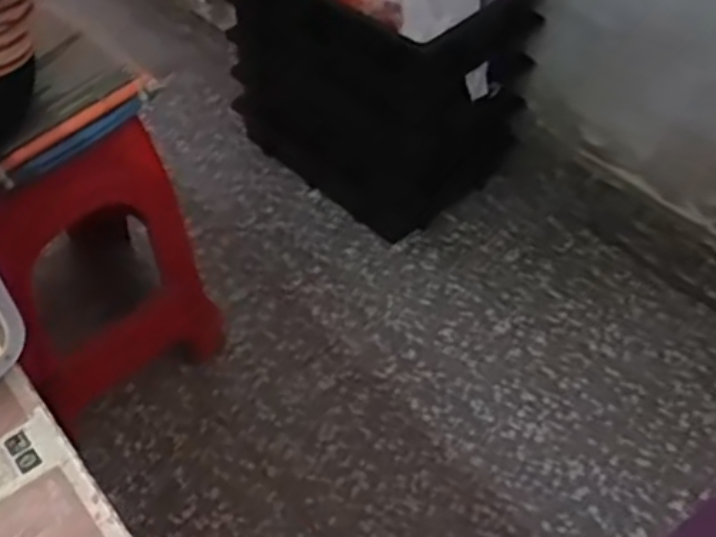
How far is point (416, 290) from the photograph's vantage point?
1.345 m

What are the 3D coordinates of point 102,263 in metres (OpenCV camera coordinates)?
(-0.431, -0.007, 1.453)

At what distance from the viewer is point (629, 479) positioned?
3.919ft

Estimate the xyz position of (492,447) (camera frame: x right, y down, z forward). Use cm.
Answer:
(16.9, 23.3, 122.0)

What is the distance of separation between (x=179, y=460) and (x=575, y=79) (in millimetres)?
741

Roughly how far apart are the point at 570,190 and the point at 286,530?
0.618 metres

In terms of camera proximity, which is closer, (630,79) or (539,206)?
(630,79)

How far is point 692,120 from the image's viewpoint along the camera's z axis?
3.511 feet

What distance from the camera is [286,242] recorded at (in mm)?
1406

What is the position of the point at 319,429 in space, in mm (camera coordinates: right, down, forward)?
(-57, 221, 1248)

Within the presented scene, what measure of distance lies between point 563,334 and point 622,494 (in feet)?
0.726

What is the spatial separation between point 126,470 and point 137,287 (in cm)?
33.0

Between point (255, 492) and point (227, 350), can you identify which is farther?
point (227, 350)

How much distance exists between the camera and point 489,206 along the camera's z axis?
1.391 metres

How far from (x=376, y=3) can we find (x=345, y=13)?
0.197 ft

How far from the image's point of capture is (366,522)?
1161mm

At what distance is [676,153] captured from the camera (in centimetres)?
114.4

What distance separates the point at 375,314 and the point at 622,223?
1.197ft

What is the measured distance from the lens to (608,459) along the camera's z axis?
47.71 inches

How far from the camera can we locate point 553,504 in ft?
3.872

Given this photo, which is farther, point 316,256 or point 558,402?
point 316,256
